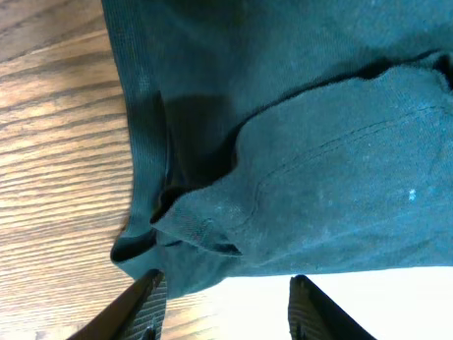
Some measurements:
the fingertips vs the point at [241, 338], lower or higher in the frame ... Higher.
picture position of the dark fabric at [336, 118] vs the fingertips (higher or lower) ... Higher.
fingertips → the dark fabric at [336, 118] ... 3 in.
